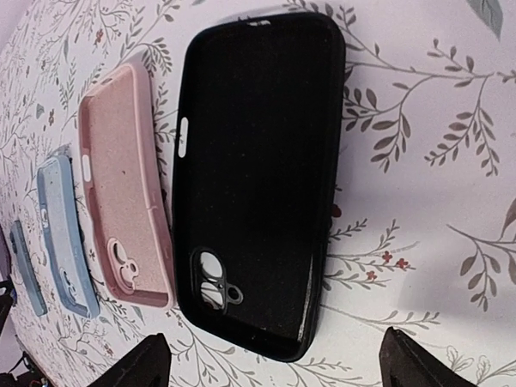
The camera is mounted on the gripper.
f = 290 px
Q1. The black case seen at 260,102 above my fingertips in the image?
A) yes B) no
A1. A

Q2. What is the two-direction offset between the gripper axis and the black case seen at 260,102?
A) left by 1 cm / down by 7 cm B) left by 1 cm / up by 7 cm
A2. B

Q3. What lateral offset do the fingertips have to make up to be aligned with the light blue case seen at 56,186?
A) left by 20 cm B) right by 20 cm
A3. A

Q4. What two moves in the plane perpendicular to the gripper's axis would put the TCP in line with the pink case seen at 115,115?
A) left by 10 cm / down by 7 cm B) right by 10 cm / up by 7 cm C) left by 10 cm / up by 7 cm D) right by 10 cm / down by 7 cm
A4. C

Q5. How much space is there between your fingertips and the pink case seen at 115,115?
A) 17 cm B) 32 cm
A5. A

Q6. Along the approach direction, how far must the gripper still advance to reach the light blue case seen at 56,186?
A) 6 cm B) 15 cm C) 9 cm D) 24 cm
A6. B

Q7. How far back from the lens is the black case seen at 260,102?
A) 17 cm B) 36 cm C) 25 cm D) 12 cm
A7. D

